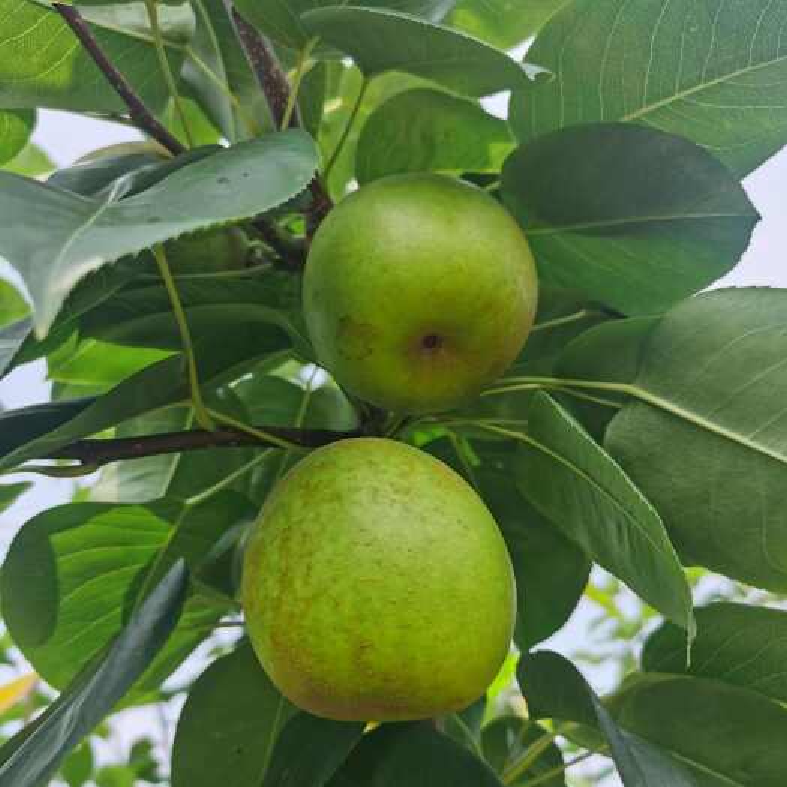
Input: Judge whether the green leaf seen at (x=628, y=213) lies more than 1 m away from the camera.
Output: no
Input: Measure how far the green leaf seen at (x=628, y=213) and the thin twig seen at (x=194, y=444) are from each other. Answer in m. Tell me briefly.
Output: Close to 0.142 m.
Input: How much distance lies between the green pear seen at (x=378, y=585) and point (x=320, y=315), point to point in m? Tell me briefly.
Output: 0.081 m or so.
